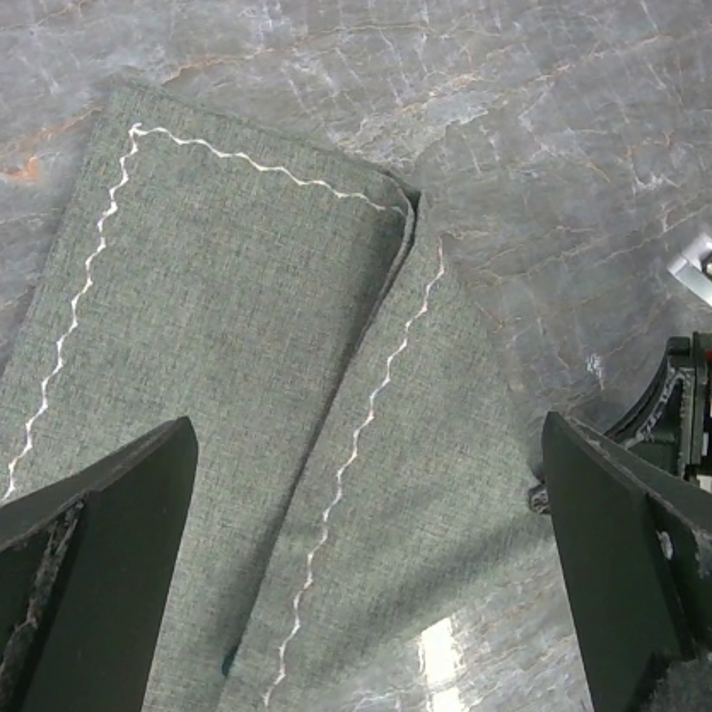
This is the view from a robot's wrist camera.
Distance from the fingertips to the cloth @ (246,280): 9.2 inches.
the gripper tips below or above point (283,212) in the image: Below.
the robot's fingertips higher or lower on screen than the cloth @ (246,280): Lower.
